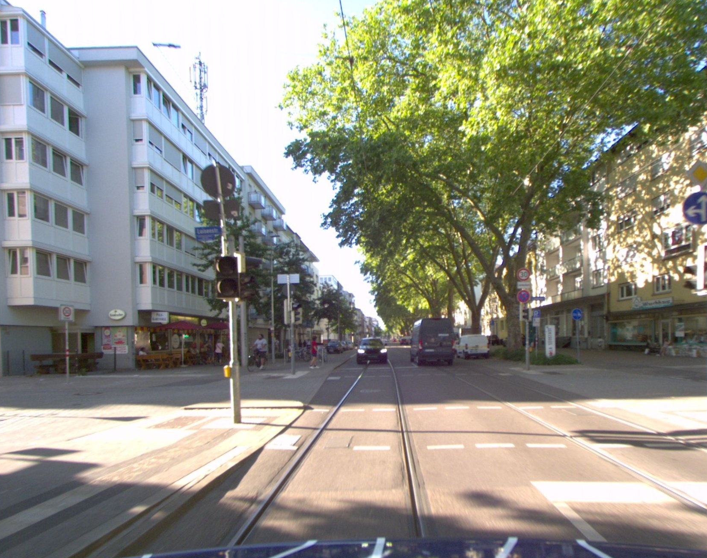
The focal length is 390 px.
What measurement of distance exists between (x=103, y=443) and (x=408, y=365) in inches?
735

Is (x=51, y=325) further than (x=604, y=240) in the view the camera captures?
No

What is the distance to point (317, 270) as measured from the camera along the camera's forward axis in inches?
2959

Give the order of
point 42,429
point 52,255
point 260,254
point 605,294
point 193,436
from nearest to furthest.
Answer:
point 193,436 < point 42,429 < point 52,255 < point 260,254 < point 605,294

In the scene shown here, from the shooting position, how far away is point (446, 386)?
12.5 m

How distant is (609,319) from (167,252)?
3348 centimetres

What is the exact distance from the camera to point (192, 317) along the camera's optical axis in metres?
29.3

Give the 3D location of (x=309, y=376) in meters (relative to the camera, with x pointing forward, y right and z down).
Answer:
(17.76, -1.97, 4.56)

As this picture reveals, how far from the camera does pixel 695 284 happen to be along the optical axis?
6764mm

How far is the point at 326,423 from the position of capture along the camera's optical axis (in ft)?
24.9

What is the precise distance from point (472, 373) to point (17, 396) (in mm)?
17065

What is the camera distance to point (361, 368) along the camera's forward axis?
71.6ft

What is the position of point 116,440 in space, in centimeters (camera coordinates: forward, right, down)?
(652, -397, 274)

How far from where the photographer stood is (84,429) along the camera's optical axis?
7.64 metres

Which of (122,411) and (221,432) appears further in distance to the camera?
(122,411)

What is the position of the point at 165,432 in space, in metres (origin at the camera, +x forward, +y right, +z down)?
(7.12, -3.45, 2.85)

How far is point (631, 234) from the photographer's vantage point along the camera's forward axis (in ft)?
95.9

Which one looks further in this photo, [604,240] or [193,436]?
[604,240]

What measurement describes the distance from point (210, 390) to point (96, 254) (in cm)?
1424

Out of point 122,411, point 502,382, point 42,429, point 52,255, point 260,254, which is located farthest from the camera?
point 260,254

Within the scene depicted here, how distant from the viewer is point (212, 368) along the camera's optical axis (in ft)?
76.1

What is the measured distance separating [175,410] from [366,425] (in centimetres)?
522

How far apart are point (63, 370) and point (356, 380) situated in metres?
14.5
